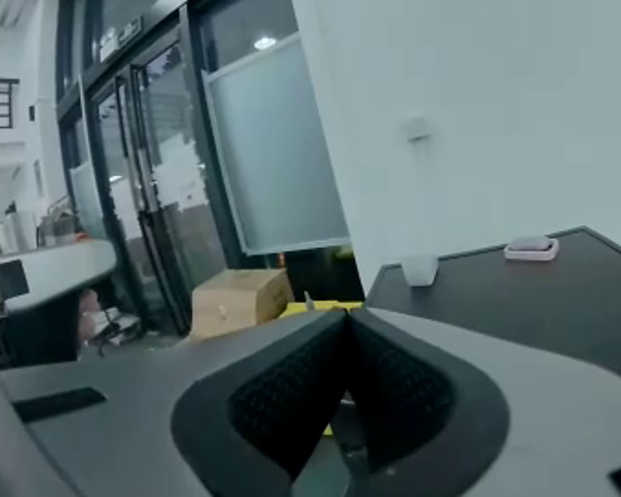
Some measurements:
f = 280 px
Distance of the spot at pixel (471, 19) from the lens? Approximately 24.1 inches.
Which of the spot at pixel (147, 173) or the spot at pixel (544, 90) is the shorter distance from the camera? The spot at pixel (544, 90).
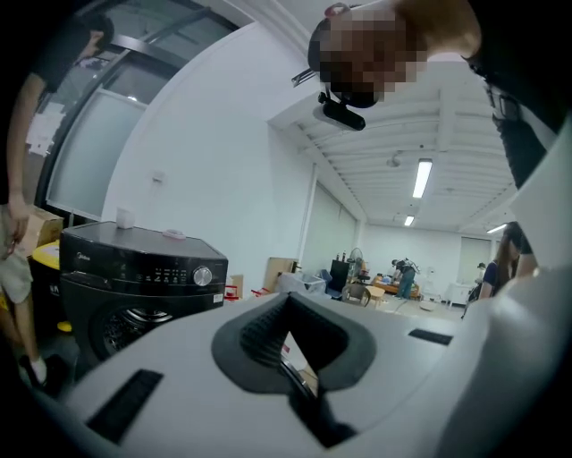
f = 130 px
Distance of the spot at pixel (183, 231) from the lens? Approximately 35.9 inches.
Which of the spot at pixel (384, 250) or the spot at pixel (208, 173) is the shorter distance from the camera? The spot at pixel (208, 173).
